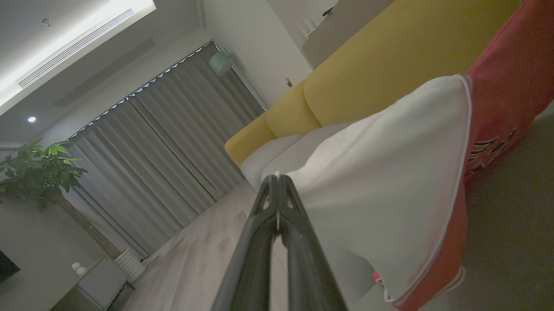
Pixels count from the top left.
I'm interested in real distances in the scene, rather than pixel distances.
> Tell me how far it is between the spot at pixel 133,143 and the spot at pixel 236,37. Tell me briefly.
Close to 6.9 ft.
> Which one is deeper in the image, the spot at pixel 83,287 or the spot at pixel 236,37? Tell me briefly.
The spot at pixel 236,37 is more distant.
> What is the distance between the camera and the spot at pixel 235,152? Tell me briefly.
8.6 ft or so.
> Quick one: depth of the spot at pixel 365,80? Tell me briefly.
About 2.9 ft.
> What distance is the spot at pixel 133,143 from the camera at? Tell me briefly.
10.0 ft.
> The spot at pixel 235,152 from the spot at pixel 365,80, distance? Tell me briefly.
approx 6.4 ft
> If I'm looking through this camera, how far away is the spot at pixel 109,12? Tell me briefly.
The camera is 6.7 ft from the spot at pixel 109,12.
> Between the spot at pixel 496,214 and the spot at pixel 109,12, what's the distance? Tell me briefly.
Looks like 10.3 ft.
